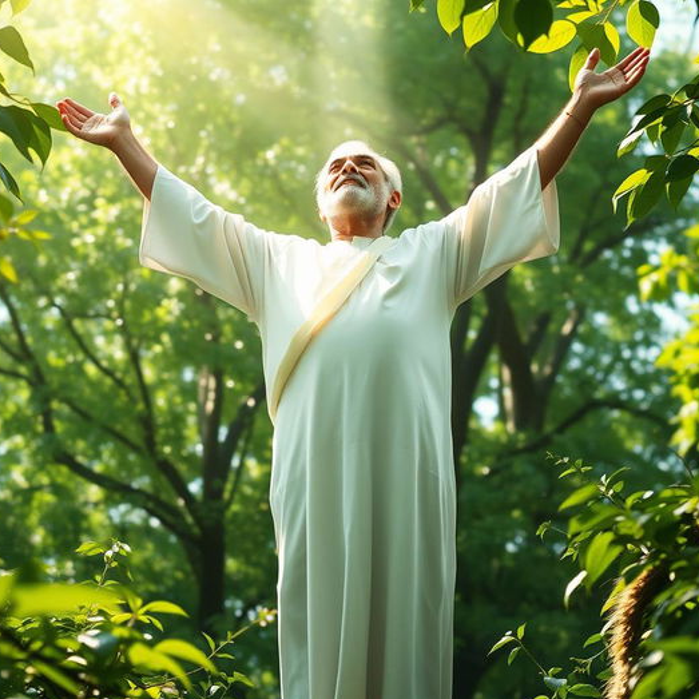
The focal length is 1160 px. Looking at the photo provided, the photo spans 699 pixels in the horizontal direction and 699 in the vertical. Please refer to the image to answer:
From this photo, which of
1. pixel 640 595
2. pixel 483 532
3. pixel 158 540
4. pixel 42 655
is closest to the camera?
pixel 42 655

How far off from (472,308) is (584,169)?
2390mm

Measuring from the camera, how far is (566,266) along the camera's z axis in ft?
42.4

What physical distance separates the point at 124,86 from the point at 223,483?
4.38 m

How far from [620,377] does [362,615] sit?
13251 millimetres

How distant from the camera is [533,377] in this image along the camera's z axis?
14.5 meters

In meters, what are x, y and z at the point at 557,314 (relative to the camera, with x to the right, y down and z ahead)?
(2.48, -0.41, 13.80)

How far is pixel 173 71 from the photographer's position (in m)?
12.0

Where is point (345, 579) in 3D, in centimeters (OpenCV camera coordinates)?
(-1, 60, 305)

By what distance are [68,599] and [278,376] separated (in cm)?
210

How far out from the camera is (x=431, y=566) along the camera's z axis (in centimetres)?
309

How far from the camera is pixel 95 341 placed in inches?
593

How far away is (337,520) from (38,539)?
460 inches

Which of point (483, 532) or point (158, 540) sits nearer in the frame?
point (483, 532)

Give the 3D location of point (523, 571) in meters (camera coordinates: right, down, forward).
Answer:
(1.92, 2.45, 12.86)

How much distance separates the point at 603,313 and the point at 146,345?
240 inches

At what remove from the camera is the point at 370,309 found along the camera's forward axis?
3295mm

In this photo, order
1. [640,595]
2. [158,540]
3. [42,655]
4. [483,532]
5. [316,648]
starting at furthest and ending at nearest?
[158,540], [483,532], [316,648], [640,595], [42,655]

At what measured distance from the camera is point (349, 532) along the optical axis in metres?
3.06

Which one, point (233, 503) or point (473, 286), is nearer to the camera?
point (473, 286)

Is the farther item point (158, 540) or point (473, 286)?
point (158, 540)

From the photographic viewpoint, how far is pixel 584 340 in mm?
16003

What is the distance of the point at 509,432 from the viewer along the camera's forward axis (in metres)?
13.7
